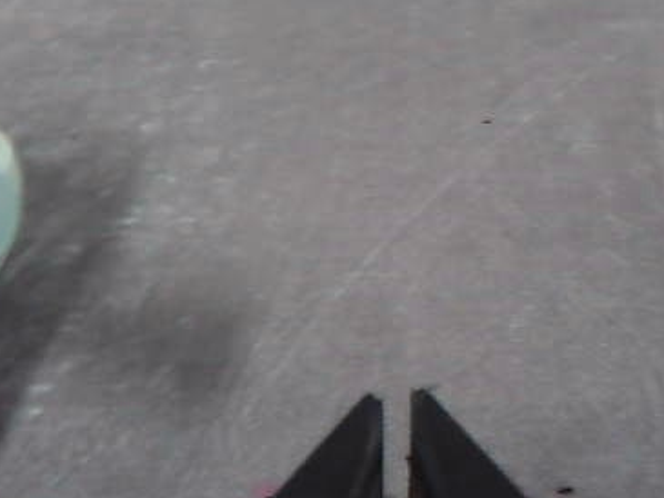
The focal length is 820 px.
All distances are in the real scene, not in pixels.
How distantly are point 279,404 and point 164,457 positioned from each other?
0.04 meters

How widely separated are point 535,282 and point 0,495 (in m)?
0.20

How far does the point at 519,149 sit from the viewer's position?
1.366 feet

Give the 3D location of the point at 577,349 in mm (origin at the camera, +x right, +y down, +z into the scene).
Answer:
(90, 37, 296)

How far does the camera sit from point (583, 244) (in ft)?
1.14

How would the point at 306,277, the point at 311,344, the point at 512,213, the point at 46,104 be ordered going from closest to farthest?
the point at 311,344
the point at 306,277
the point at 512,213
the point at 46,104

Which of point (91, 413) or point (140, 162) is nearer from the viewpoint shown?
point (91, 413)

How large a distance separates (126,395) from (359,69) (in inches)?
11.15

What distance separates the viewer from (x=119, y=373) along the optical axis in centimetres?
30.2

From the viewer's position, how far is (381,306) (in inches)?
12.73

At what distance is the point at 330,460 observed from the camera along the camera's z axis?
0.10m

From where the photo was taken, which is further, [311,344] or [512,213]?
[512,213]

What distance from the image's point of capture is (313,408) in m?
0.28

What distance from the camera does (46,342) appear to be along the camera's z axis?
31.8 cm

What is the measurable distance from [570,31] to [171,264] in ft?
1.08

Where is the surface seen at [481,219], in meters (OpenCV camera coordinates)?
(0.068, -0.014, 0.368)

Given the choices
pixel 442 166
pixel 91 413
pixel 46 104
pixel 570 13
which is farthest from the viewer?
pixel 570 13

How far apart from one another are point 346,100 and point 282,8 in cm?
16.7

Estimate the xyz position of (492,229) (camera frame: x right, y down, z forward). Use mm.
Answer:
(71, -8, 360)

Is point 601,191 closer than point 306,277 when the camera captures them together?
No

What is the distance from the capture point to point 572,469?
0.25m

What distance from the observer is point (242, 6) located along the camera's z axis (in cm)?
60.9

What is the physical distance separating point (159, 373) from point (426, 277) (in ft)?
0.37
